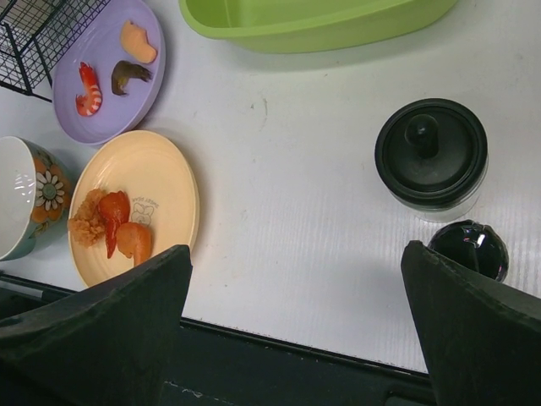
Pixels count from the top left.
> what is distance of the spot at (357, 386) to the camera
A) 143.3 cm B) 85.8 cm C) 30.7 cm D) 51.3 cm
C)
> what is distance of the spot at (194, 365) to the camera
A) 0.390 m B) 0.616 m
A)
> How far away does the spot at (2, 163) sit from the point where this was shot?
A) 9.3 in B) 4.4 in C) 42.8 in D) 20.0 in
D)
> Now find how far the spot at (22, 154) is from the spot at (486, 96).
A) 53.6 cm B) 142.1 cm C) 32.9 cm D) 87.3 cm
A)
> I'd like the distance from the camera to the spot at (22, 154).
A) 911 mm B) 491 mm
B)
